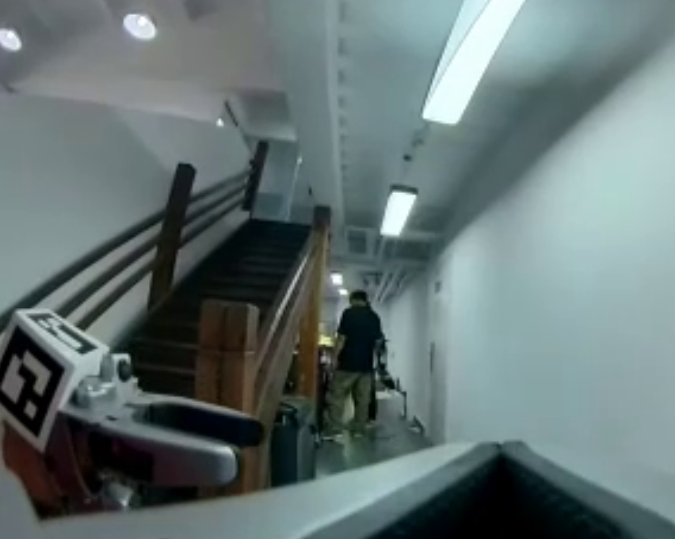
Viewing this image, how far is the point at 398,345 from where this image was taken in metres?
5.155

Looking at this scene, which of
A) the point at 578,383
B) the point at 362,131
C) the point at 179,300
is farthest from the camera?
the point at 179,300

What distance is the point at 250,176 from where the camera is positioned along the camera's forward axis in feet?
19.232

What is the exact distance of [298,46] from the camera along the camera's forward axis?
162.4 centimetres

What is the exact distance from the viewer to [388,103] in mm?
2210

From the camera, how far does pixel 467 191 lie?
315.3 centimetres

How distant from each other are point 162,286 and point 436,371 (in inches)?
111.60

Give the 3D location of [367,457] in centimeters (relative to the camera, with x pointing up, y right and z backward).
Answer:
(-183.6, 18.7, -340.6)

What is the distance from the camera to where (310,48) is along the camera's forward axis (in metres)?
1.628

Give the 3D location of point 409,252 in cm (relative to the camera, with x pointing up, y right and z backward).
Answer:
(21.8, 91.9, -466.8)

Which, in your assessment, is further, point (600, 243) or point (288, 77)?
point (288, 77)

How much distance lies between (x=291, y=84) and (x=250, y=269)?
8.716ft

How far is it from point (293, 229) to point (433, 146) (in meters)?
3.287

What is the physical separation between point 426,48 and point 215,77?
5.570 meters

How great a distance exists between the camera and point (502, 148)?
2.275 meters

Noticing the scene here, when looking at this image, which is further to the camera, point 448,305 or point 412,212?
point 412,212

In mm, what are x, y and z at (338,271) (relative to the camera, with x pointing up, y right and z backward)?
(-32, 11, -4988)

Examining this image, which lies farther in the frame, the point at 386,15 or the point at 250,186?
the point at 250,186

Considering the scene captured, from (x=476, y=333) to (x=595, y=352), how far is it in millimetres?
1486

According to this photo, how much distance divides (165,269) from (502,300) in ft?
9.818

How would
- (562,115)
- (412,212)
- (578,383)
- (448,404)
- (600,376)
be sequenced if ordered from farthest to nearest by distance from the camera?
(412,212) > (448,404) > (562,115) > (578,383) > (600,376)

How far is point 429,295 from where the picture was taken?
4.416 meters

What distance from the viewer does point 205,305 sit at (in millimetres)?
1290
